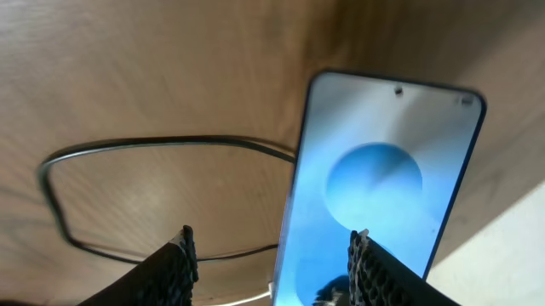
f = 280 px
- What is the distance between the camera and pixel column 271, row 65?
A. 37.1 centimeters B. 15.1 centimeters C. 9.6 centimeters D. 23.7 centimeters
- B
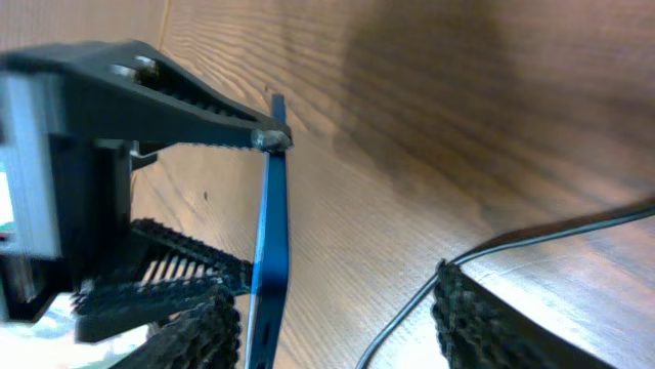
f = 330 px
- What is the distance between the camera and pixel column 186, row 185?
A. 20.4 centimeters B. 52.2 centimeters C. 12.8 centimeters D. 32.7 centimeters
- B
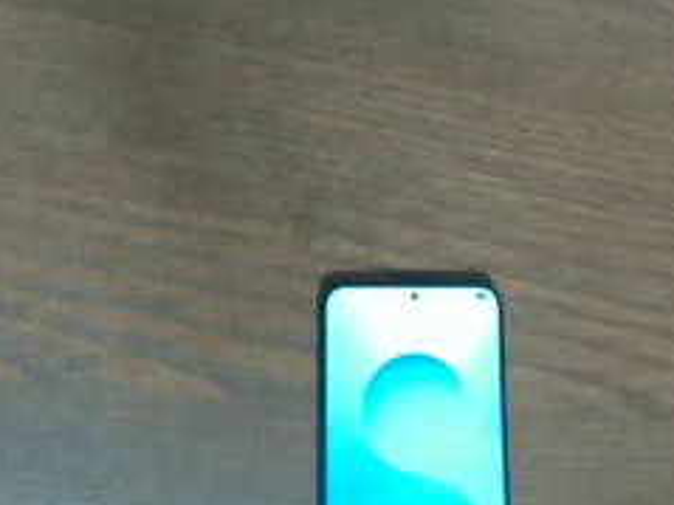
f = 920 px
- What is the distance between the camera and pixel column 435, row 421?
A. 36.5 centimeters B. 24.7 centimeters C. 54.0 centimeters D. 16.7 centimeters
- A
